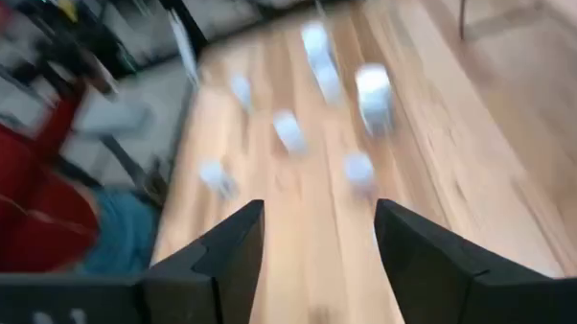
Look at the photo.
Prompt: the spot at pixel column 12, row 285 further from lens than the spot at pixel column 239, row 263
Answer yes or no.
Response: no

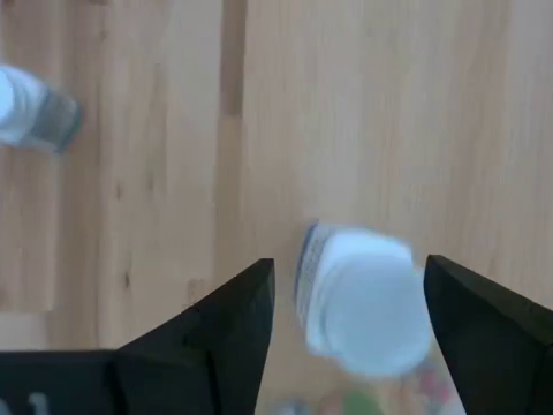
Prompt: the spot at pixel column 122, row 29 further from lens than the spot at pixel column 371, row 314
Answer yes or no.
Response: yes

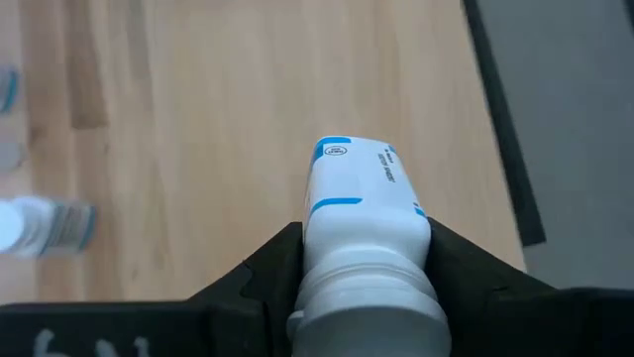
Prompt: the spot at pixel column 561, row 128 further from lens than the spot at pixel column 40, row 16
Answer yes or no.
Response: yes

